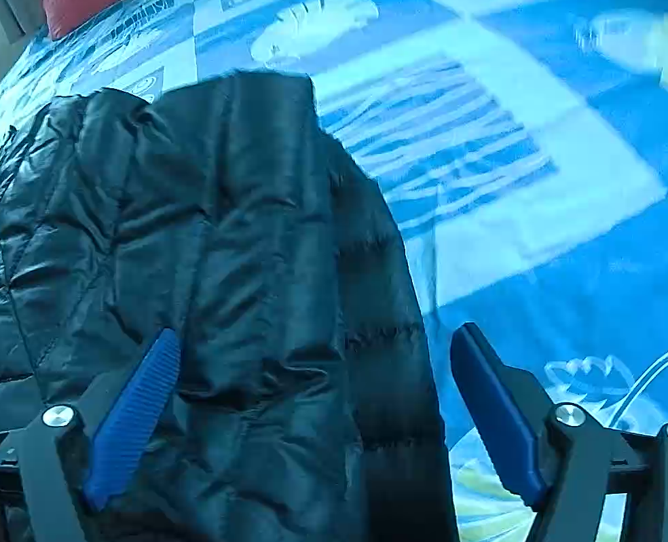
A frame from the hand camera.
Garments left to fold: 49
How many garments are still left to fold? 49 garments
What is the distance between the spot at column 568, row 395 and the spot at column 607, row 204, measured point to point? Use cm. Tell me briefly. My estimate is 9.4 centimetres.
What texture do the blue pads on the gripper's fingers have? Fine parallel ridges
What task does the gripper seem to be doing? It seems to be handling or folding a garment on a bed.
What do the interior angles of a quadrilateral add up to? The interior angles of a quadrilateral add up to 360 degrees.
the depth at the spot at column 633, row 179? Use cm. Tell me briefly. It's roughly 16.9 centimetres from the lens.
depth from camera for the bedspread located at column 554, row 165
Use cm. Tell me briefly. It's roughly 19.0 centimetres from the lens.
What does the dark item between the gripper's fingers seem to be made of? It seems to be made of a shiny, padded synthetic fabric.
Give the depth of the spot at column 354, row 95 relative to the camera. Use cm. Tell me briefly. Around 27.3 centimetres.
